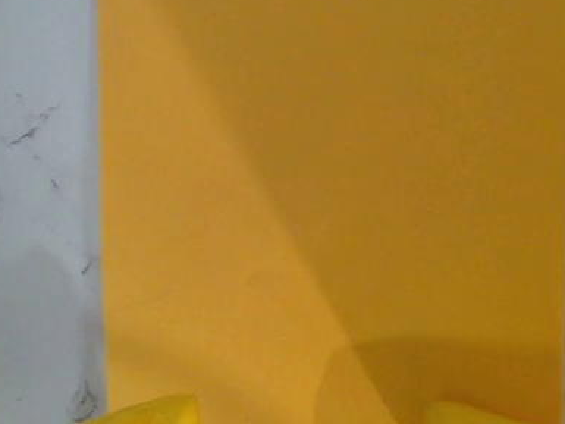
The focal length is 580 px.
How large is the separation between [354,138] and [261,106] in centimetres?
2.0

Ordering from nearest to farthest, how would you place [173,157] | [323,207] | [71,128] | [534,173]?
[534,173] → [323,207] → [173,157] → [71,128]

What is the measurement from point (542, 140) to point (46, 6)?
12.0 centimetres

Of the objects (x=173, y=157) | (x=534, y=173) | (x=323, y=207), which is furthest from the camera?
(x=173, y=157)

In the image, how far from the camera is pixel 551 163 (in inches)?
3.03

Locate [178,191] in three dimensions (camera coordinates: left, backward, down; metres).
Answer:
(0.021, -0.120, -0.004)

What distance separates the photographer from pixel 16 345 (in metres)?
0.165

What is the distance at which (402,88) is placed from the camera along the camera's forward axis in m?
0.088

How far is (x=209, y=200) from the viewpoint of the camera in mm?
115

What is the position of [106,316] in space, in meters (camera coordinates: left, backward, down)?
(0.041, -0.138, 0.024)

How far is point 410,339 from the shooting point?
92 mm

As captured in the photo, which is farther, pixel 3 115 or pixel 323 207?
pixel 3 115

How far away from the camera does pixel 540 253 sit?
7.9 centimetres

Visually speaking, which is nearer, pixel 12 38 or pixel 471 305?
pixel 471 305

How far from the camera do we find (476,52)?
8.1cm

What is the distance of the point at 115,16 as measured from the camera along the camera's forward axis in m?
0.126

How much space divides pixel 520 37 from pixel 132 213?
87mm

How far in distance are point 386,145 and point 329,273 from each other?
24 millimetres

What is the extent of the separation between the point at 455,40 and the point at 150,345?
0.090 metres

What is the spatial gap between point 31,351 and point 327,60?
11.9 cm

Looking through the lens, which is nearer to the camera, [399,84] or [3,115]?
[399,84]

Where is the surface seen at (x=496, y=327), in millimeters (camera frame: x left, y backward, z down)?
(-31, -83, 17)

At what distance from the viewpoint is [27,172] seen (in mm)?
154
